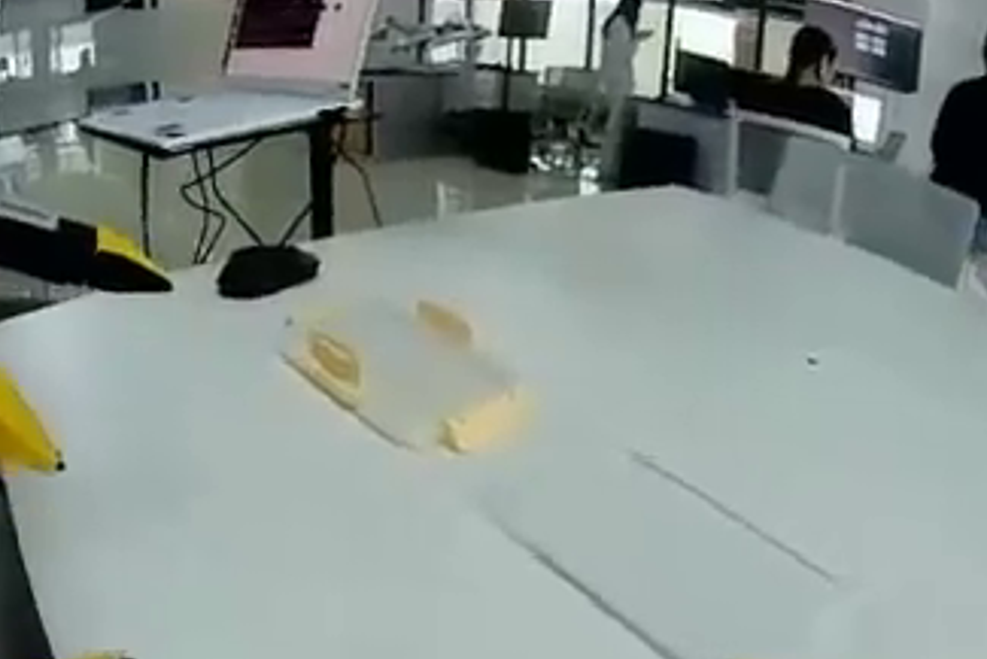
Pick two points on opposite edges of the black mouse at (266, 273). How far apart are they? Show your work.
True span ≈ 9.1 cm
Edges: (223, 273), (317, 273)
Span in the image = 317 - 223 = 94 px
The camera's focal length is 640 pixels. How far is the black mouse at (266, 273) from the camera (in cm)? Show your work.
Depth = focal length * true span / span in the image = 640 * 9.1 / 94 = 62.0 cm
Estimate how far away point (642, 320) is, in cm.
56.1
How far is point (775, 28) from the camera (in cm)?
423.8
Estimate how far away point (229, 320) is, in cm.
52.9
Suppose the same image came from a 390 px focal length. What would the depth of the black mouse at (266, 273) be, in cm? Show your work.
Depth = focal length * true span / span in the image = 390 * 9.1 / 94 = 37.8 cm
